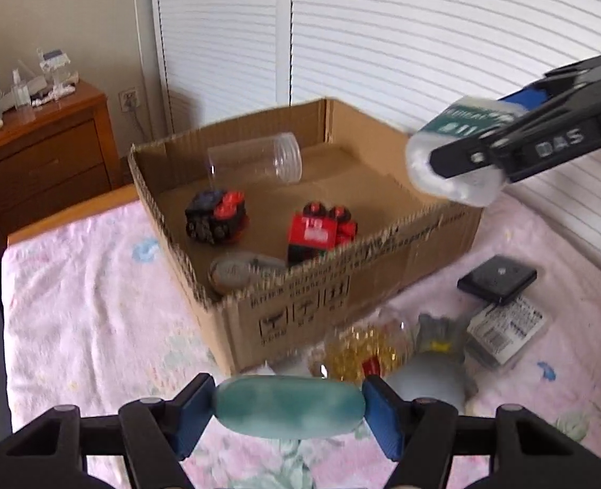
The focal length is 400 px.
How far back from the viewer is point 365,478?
8.11 inches

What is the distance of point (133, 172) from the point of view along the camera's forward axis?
1.100 ft

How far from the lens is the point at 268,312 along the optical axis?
0.771ft

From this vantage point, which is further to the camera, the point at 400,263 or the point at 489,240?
the point at 489,240

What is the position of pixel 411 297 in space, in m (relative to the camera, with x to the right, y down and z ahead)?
(0.093, 0.043, 0.320)

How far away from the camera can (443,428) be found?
8.0cm

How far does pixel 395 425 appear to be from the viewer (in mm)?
100

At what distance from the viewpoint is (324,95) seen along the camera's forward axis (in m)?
0.802

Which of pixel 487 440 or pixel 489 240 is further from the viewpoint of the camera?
pixel 489 240

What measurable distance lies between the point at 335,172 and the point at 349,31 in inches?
15.97

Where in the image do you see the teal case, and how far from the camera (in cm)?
(288,405), 12.6 cm

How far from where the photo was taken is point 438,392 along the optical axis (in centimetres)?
21.0

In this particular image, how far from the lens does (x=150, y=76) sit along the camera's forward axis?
1.390m

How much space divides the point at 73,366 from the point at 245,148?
0.256 meters

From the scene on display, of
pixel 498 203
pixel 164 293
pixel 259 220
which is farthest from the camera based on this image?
pixel 498 203

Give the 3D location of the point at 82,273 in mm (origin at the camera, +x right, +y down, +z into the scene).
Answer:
(-207, 23, 334)

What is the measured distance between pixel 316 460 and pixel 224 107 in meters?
1.135

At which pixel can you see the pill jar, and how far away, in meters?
(362, 350), 0.239 meters

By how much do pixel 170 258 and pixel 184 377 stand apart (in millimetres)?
89
